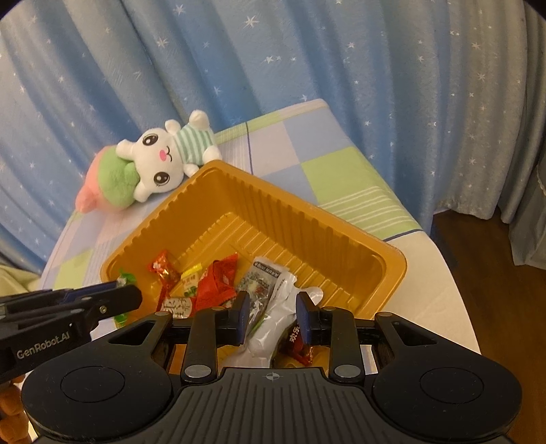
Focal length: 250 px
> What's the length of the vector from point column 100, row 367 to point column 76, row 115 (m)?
0.772
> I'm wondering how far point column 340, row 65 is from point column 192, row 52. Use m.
0.377
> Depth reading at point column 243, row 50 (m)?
0.461
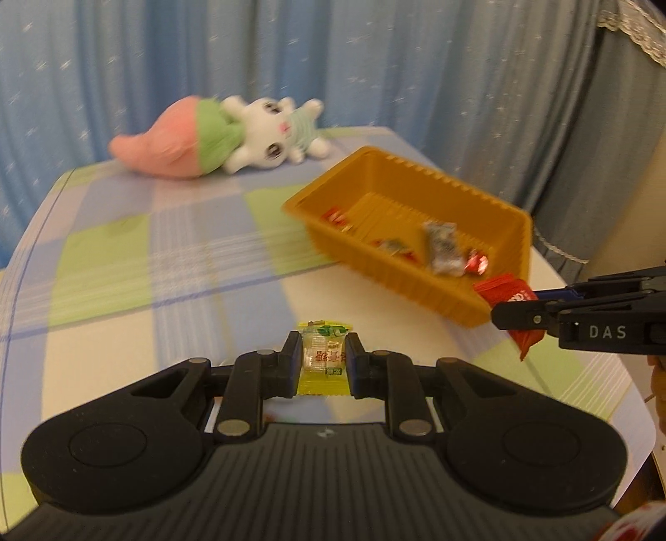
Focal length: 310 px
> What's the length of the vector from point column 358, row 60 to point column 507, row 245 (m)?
0.552
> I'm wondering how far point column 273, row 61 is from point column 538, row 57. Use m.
0.993
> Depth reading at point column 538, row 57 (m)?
0.763
